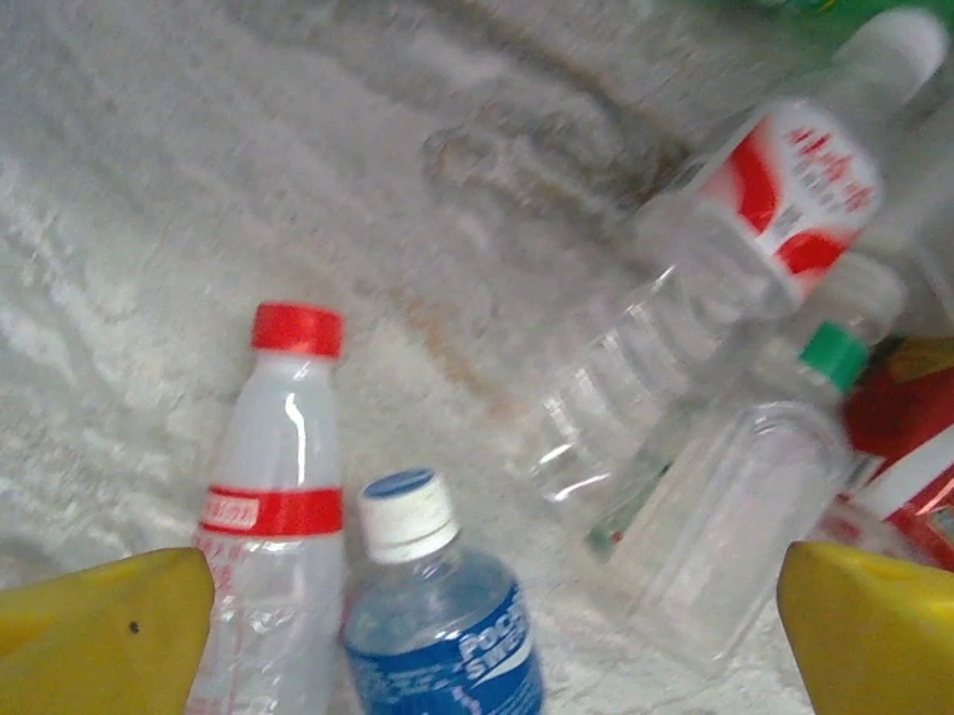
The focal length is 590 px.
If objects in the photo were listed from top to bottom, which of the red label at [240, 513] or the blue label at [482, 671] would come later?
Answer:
The blue label.
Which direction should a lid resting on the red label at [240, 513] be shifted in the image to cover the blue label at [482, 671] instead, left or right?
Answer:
Right.
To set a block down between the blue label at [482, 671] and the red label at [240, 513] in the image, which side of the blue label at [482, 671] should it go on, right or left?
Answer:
Left.
